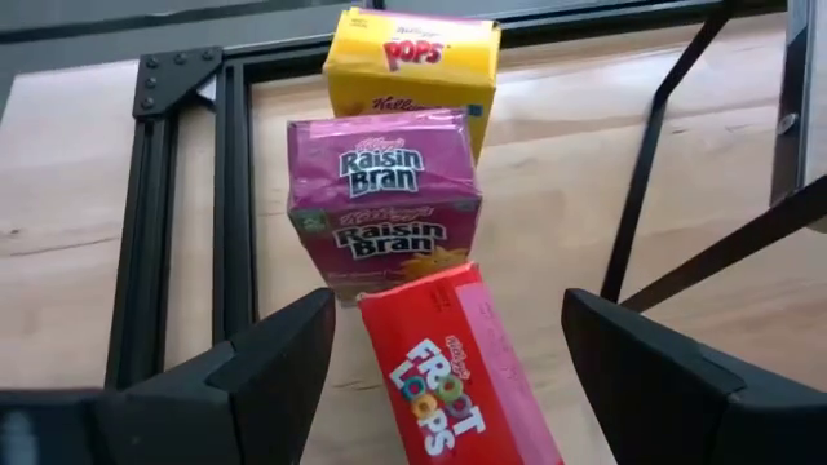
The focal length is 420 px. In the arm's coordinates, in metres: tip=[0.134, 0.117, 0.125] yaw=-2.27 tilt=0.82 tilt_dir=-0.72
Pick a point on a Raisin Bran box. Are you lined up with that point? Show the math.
Raisin Bran box: at (383, 204)
Where the gripper would land if lowered vertically: (449, 327)
Gap right in the image ~ -0.021 m
Gap up in the image ~ 0.047 m
Image right, in the arm's axes = (cos(yaw), sin(yaw)) = (cos(-2.27), sin(-2.27)) = (-0.644, -0.765)
Image up, in the arm's axes = (-sin(yaw), cos(yaw)) = (0.765, -0.644)
Move = gap right * image right + gap up * image up = -0.021 * (-0.644, -0.765) + 0.047 * (0.765, -0.644) = (0.049, -0.014) m
New position = tip + move = (0.134, 0.117) + (0.049, -0.014) = (0.183, 0.103) m
Length of the move = sqrt(0.049**2 + (-0.014)**2) = 0.051 m
Lined up (within 0.02 m)? 0.051 >= 0.02, so no
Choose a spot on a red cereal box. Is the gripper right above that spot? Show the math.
Red cereal box: at (467, 408)
Where the gripper would land if lowered vertically: (449, 327)
Gap right in the image ~ 0.004 m
Gap up in the image ~ -0.022 m
Image right, in the arm's axes = (cos(yaw), sin(yaw)) = (cos(-2.27), sin(-2.27)) = (-0.644, -0.765)
Image up, in the arm's axes = (-sin(yaw), cos(yaw)) = (0.765, -0.644)
Move = gap right * image right + gap up * image up = 0.004 * (-0.644, -0.765) + (-0.022) * (0.765, -0.644) = (-0.019, 0.011) m
New position = tip + move = (0.134, 0.117) + (-0.019, 0.011) = (0.115, 0.128) m
Length of the move = sqrt((-0.019)**2 + 0.011**2) = 0.022 m
Lined up (within 0.02 m)? 0.022 >= 0.02, so no
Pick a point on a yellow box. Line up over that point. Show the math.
Yellow box: at (408, 62)
Where the gripper would land if lowered vertically: (449, 327)
Gap right in the image ~ -0.013 m
Gap up in the image ~ 0.113 m
Image right, in the arm's axes = (cos(yaw), sin(yaw)) = (cos(-2.27), sin(-2.27)) = (-0.644, -0.765)
Image up, in the arm's axes = (-sin(yaw), cos(yaw)) = (0.765, -0.644)
Move = gap right * image right + gap up * image up = -0.013 * (-0.644, -0.765) + 0.113 * (0.765, -0.644) = (0.095, -0.063) m
New position = tip + move = (0.134, 0.117) + (0.095, -0.063) = (0.229, 0.054) m
Length of the move = sqrt(0.095**2 + (-0.063)**2) = 0.114 m
Lined up before the move (within 0.02 m)? 0.114 >= 0.02, so no
